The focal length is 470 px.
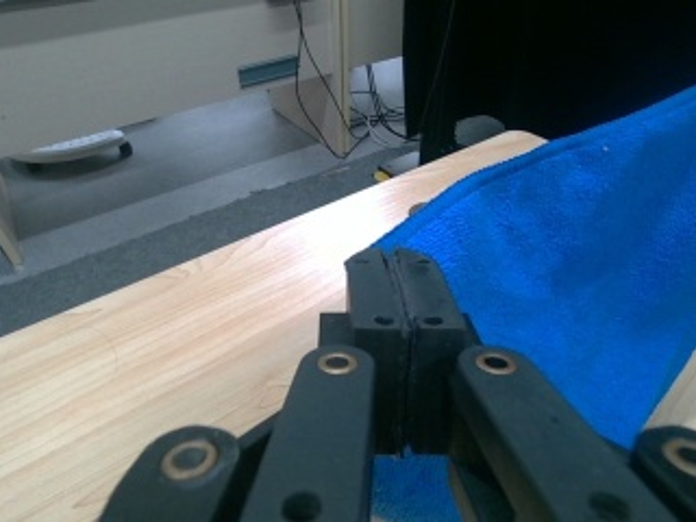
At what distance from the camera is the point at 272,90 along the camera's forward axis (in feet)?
6.854

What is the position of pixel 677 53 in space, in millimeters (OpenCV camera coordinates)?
(783, -495, 1126)

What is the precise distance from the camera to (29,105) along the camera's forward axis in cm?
118.7

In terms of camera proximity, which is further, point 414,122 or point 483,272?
point 414,122

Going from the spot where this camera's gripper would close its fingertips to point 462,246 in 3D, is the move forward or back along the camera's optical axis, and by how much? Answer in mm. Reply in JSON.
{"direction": "forward", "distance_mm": 61}

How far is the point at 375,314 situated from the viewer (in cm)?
8.6

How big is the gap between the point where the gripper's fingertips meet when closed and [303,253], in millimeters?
360

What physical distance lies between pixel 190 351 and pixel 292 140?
1.661 m

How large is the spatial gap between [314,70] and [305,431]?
5.590 feet

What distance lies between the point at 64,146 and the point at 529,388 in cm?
194.4

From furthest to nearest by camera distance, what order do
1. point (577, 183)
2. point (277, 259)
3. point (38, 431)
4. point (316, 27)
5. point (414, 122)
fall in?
point (414, 122)
point (316, 27)
point (277, 259)
point (38, 431)
point (577, 183)

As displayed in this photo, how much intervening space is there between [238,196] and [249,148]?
34.6 cm

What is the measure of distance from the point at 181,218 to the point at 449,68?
991 millimetres

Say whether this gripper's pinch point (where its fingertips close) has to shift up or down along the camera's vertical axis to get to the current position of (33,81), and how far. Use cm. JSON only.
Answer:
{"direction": "up", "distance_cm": 45.9}

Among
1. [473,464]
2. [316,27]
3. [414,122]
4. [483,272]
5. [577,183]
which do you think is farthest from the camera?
[414,122]

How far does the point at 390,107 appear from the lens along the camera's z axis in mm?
2092

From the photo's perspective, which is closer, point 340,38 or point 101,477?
point 101,477

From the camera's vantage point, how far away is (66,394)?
347 mm

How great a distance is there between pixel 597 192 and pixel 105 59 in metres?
1.366

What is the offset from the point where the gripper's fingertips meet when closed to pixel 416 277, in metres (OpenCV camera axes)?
(0.007, -0.004, -0.013)

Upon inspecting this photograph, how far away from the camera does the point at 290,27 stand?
148.1 centimetres

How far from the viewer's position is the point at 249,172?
5.688ft

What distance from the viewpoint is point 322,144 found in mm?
1899

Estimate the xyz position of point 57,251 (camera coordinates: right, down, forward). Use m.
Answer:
(-0.876, -0.030, 1.401)

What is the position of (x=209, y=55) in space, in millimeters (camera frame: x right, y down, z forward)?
(-408, -607, 1382)

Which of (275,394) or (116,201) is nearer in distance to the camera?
(275,394)

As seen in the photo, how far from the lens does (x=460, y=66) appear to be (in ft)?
5.074
